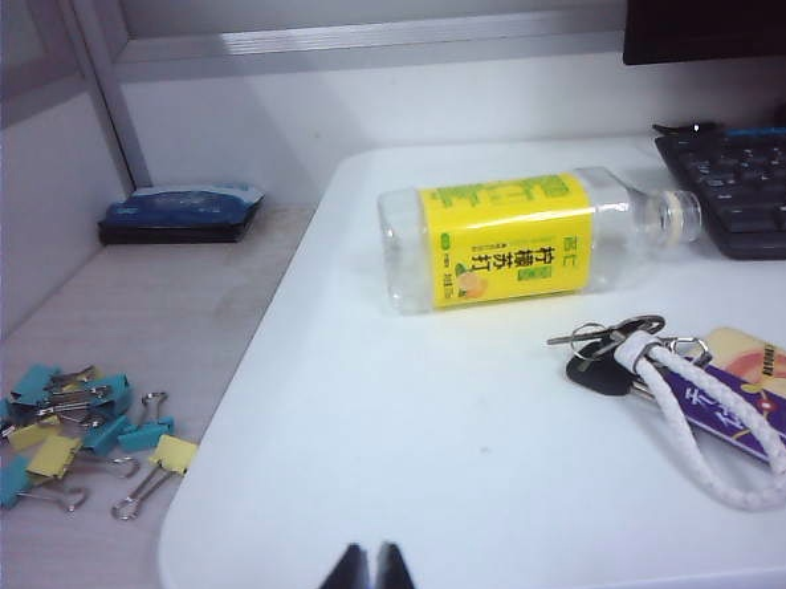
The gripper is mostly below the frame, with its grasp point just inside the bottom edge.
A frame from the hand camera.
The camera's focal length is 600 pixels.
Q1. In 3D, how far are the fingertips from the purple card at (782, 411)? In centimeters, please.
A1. Approx. 20.4cm.

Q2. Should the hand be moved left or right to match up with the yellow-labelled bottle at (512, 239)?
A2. Right.

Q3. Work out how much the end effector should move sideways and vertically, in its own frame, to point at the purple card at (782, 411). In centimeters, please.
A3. Right 14.4cm; down 6.7cm.

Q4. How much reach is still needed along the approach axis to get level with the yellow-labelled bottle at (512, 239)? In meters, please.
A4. Approx. 0.221m.

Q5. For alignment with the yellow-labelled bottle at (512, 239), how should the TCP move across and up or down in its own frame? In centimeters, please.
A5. Right 4.6cm; down 3.2cm.

